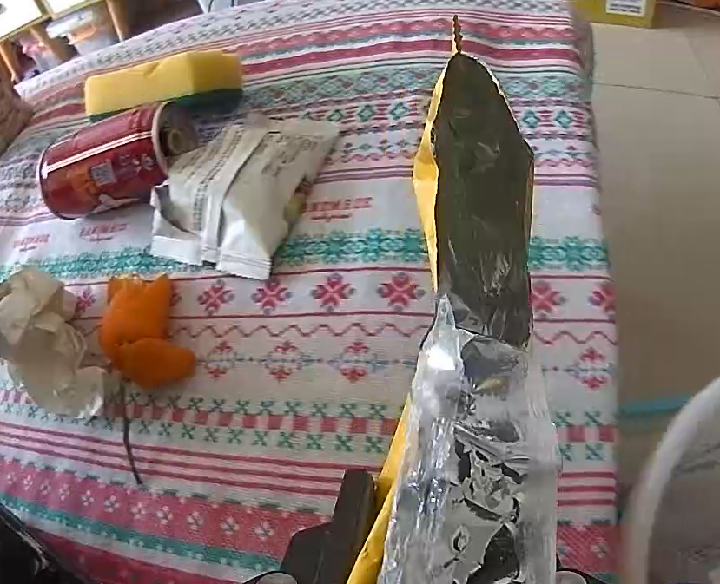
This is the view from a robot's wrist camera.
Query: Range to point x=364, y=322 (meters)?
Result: Roughly 0.209 m from the viewpoint.
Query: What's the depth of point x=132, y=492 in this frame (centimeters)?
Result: Point x=132, y=492 sits about 19.2 cm away.
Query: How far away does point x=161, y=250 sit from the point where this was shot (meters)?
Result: Looks like 0.260 m.
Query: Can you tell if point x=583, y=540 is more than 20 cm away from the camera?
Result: No.
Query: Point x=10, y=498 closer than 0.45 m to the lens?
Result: Yes.
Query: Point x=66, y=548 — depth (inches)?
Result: The depth is 7.2 in.
